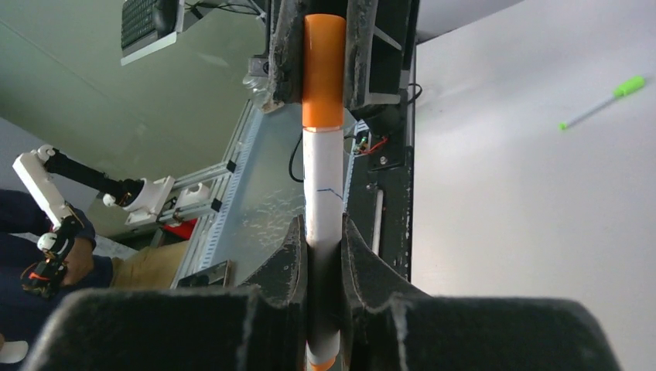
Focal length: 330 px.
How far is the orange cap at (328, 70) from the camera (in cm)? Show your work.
Real size ≈ 1.1 cm
Edges: (304, 70), (343, 71)
Size in the image = √((343 − 304)² + (71 − 70)²) = 39 px
Distance from the camera = focal length × real size ÷ size in the image = 330 × 1.1 ÷ 39 = 9.3 cm
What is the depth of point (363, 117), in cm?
61.7
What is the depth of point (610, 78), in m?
0.458
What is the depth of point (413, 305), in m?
0.034
